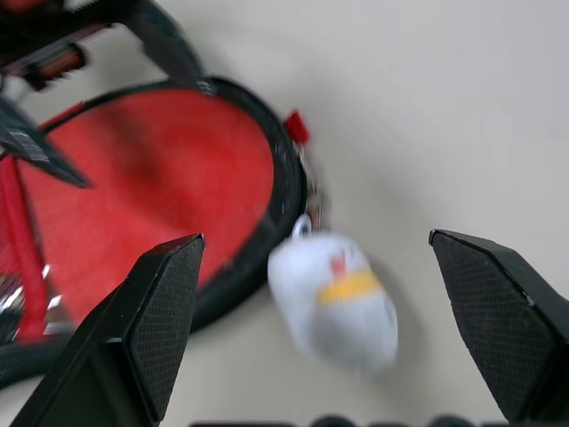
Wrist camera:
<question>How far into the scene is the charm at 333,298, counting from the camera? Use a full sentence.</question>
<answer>The distance between the lens and the charm at 333,298 is 14.6 cm.</answer>
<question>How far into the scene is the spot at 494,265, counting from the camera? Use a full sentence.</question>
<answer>The distance between the lens and the spot at 494,265 is 7.5 cm.</answer>
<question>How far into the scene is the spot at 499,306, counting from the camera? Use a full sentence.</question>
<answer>The distance between the lens and the spot at 499,306 is 7.2 cm.</answer>
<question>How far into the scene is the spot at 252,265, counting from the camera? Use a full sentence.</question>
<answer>The distance between the lens and the spot at 252,265 is 18.4 cm.</answer>
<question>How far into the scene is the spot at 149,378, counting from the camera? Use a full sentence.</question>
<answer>The distance between the lens and the spot at 149,378 is 6.5 cm.</answer>
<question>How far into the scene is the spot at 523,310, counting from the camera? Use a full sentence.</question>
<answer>The distance between the lens and the spot at 523,310 is 6.5 cm.</answer>
